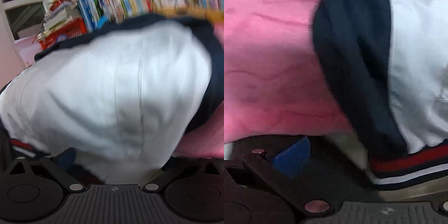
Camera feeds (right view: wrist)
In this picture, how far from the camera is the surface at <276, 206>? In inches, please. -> About 2.5 in.
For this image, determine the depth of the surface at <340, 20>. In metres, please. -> About 0.110 m.
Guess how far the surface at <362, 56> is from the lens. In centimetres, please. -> About 11.7 cm.
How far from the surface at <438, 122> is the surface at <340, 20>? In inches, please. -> About 3.4 in.
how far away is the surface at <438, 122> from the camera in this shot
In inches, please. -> About 5.5 in.
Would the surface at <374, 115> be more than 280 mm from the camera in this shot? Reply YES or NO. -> NO.
